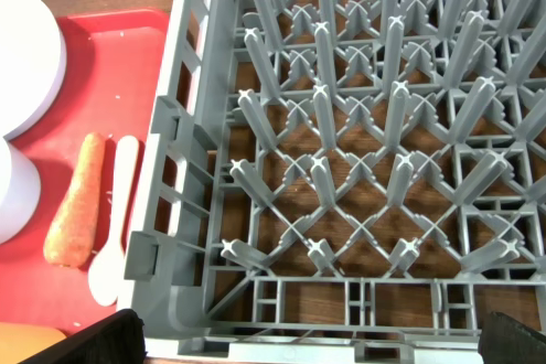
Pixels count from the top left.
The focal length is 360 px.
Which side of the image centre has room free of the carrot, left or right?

right

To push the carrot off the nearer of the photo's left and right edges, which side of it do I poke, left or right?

right

